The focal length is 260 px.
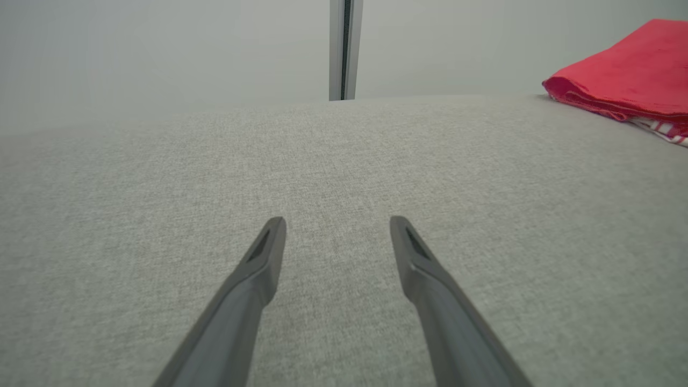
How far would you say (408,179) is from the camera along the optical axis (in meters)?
0.173

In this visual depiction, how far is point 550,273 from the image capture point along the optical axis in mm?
123

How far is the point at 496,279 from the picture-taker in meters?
0.119

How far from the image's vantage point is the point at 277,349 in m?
0.095

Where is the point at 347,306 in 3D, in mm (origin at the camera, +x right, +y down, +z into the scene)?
(1, 42, 108)

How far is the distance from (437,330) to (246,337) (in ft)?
0.161

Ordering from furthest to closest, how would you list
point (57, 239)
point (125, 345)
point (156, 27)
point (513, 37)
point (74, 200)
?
1. point (513, 37)
2. point (156, 27)
3. point (74, 200)
4. point (57, 239)
5. point (125, 345)

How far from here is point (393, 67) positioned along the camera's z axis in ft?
1.974

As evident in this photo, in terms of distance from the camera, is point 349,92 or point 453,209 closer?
point 453,209

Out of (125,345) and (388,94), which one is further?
(388,94)

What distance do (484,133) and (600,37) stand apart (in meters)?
0.777

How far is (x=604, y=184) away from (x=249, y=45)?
0.588 meters

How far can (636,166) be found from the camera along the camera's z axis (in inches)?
7.87

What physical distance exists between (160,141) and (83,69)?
18.85 inches

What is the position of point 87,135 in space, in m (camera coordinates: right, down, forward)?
(-0.231, -0.063, 0.225)

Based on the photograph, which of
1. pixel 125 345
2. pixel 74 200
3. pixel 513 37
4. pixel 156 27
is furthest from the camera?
pixel 513 37

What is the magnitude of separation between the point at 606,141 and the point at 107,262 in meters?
0.388

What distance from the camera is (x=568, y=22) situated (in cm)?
60.5

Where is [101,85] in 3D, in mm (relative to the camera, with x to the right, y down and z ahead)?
(-481, -239, 495)

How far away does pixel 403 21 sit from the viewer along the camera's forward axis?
1.775ft

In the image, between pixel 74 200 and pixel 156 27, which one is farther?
pixel 156 27

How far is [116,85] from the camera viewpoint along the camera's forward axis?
0.503 m

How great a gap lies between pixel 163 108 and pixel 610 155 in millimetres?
717
